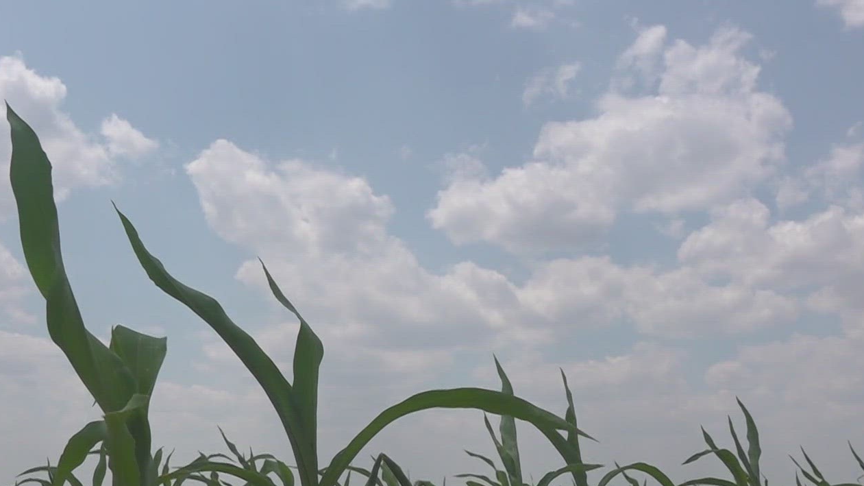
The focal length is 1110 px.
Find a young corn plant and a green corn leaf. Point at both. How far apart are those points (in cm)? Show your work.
Young corn plant: pixel (92, 367), depth ≈ 45.5 cm
Green corn leaf: pixel (53, 273), depth ≈ 44.9 cm
Offset across the image ≈ 4.0 cm
Depth offset = 45.5 - 44.9 = 0.6 cm
Total distance = √(offset across the image² + depth offset²) = √(4.0² + 0.6²) = 4.0 cm
